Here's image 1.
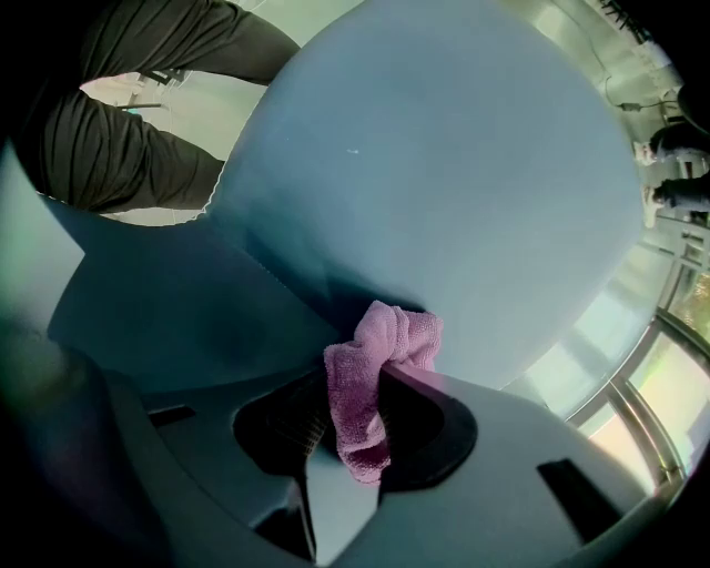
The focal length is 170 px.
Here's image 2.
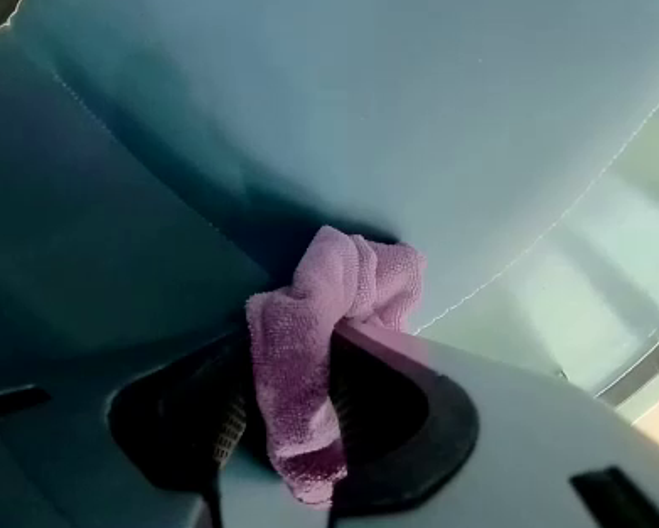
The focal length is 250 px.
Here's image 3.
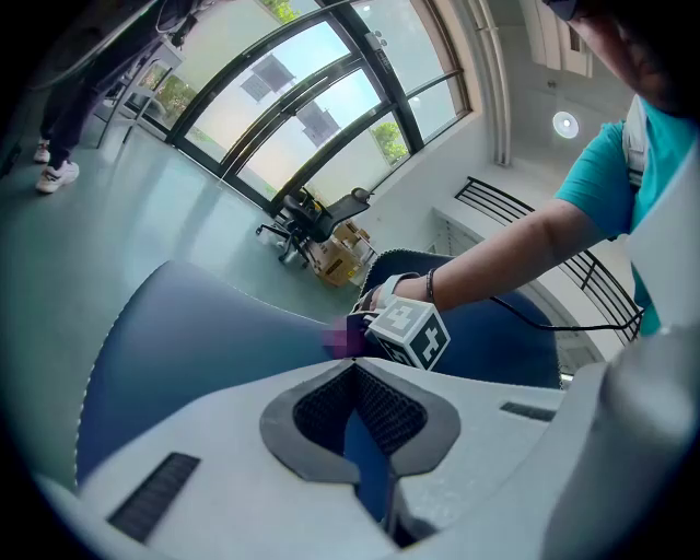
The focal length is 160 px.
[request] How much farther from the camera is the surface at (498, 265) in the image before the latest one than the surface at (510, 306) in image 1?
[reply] 43 mm
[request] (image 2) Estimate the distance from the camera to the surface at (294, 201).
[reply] Approx. 113 mm
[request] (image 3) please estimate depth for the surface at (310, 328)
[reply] Approx. 332 mm
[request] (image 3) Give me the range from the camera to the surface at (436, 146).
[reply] Approx. 2286 mm
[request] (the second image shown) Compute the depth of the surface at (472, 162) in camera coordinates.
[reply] Approx. 109 mm
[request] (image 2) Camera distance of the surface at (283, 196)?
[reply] Approx. 112 mm
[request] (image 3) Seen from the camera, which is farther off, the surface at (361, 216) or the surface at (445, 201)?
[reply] The surface at (445, 201)
